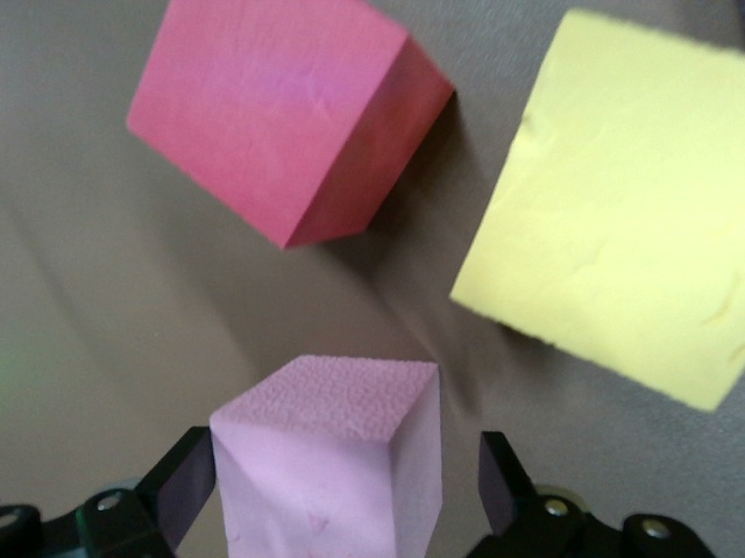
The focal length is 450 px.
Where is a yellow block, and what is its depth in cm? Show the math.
Location: (607, 252)
Edge pixels: (585, 358), (709, 47)
Apparent size = √((709 − 585)² + (358 − 47)²) = 335 px
True size ≈ 6.2 cm
Distance from the camera = focal length × true size ÷ apparent size = 450 × 6.2 ÷ 335 = 8.3 cm
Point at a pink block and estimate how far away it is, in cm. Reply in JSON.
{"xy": [296, 107], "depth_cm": 10.6}
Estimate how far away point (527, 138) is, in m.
0.09
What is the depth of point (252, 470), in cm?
13.6
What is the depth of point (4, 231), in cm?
24.1
